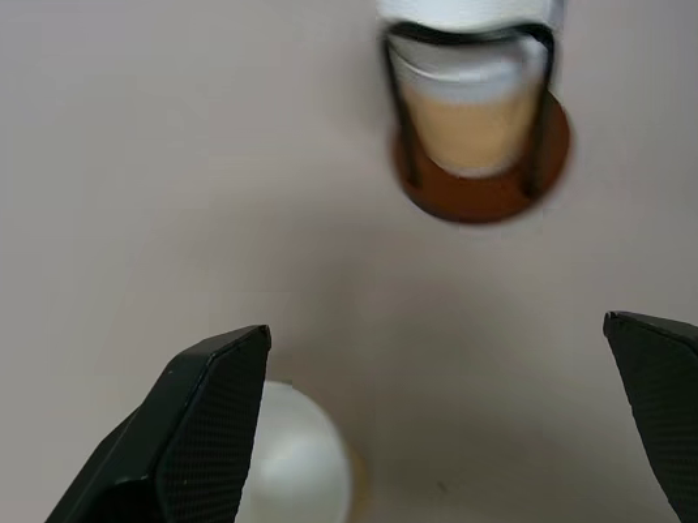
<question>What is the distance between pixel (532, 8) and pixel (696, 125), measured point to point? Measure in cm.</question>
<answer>They're about 15.5 cm apart.</answer>
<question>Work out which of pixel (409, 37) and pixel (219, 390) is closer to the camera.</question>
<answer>Pretty sure it's pixel (219, 390).</answer>
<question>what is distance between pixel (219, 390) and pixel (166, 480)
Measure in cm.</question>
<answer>Around 1.8 cm.</answer>
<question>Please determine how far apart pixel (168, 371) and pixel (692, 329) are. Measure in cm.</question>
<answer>Close to 8.3 cm.</answer>
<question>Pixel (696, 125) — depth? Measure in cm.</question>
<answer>The camera is 27.2 cm from pixel (696, 125).</answer>
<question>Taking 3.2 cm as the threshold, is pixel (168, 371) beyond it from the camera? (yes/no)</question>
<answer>Yes</answer>
